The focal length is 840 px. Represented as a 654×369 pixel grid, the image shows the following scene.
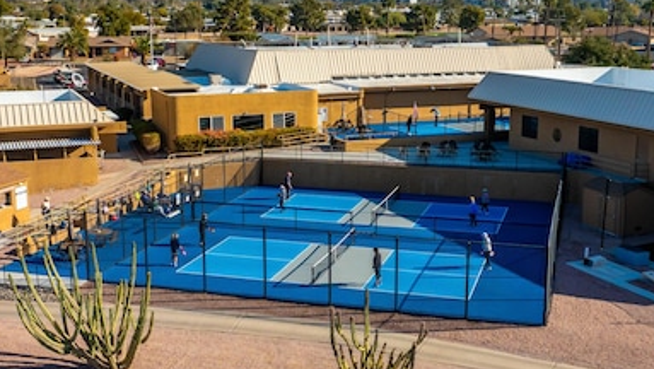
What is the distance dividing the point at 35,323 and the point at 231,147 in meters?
26.7

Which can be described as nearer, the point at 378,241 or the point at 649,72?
the point at 378,241

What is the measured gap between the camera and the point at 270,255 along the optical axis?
3252cm

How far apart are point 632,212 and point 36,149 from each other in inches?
1040

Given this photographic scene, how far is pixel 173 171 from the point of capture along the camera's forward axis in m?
42.4

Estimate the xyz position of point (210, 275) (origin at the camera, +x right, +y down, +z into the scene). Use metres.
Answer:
(-4.07, 3.20, 29.47)

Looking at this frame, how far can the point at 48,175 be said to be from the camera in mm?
39662

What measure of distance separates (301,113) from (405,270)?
20591 millimetres

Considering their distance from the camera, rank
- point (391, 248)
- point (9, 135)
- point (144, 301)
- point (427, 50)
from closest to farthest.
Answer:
point (144, 301), point (391, 248), point (9, 135), point (427, 50)

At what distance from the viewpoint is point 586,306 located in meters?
25.5

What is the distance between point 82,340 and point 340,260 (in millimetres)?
11540

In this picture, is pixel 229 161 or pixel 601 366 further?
pixel 229 161

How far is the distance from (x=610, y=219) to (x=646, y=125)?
182 inches

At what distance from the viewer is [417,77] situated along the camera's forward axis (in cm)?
5719

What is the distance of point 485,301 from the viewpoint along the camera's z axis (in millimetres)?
26537

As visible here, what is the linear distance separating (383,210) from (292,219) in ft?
14.8

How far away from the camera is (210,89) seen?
169 feet

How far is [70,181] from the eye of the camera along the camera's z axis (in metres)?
40.0

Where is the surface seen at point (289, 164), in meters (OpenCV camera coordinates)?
(-1.99, -1.04, 44.48)

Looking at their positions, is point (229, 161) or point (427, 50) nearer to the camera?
point (229, 161)

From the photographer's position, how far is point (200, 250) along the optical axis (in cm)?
3290

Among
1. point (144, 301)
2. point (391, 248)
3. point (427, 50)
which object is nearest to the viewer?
point (144, 301)

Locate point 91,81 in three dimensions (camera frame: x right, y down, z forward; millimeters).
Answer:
(-21334, -9351, 75550)
